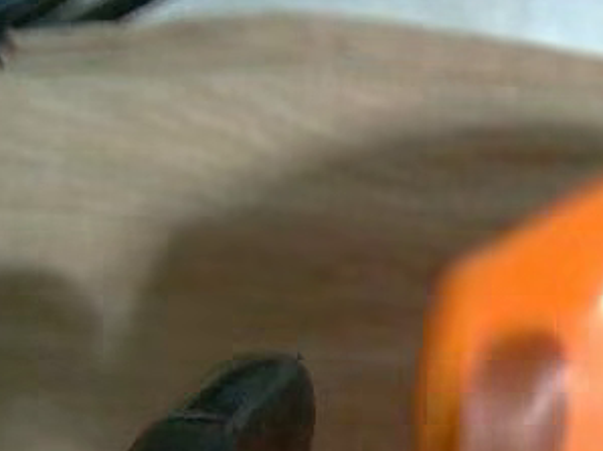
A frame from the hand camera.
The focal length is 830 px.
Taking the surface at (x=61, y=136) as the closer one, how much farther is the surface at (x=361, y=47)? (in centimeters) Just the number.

4.3

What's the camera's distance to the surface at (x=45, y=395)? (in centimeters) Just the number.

15.6

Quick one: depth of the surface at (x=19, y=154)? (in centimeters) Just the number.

18.4

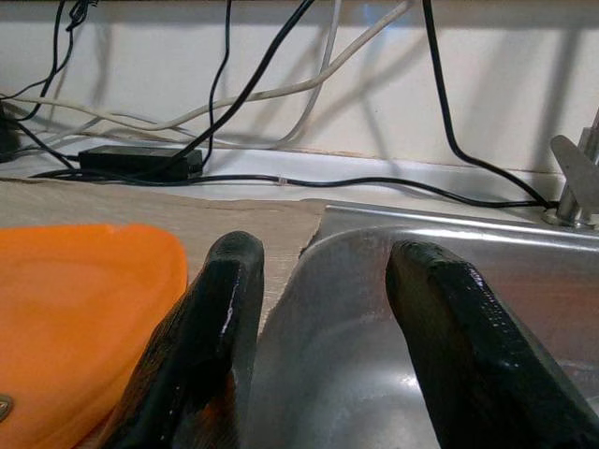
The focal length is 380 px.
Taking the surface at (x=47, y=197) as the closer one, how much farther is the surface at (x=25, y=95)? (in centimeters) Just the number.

15.3

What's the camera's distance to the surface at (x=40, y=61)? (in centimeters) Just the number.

48.8

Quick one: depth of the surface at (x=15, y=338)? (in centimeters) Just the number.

15.6

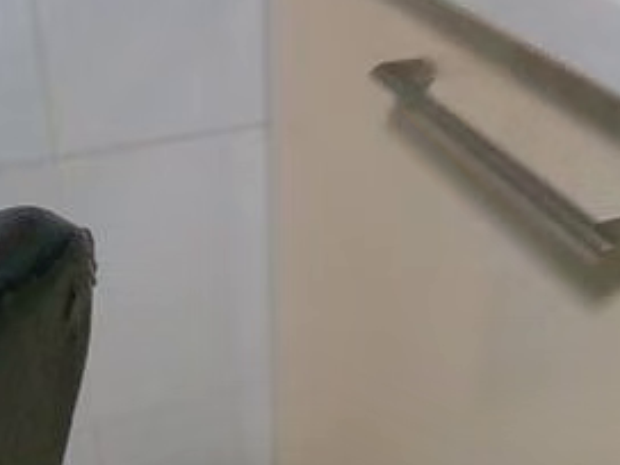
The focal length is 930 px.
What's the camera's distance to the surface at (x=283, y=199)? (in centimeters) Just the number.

79.2

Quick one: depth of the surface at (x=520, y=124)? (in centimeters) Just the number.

41.2

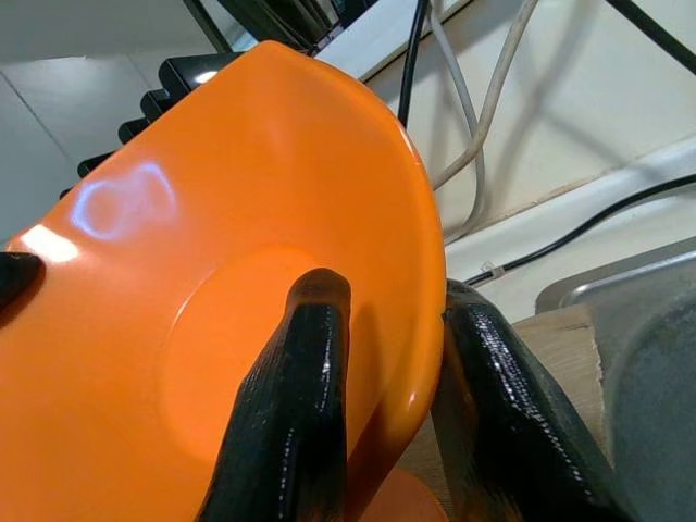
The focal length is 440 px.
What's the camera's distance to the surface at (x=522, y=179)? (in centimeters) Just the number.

36.0

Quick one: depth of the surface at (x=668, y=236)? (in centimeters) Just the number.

28.2

